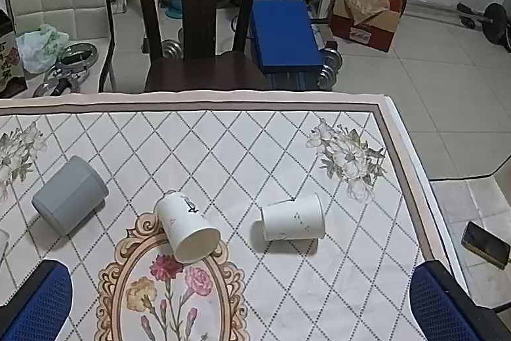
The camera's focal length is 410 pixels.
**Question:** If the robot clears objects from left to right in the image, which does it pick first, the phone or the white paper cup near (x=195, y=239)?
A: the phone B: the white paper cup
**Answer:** B

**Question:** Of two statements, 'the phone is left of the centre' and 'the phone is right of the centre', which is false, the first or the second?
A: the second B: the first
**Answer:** B

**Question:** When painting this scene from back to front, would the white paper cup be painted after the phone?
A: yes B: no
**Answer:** A

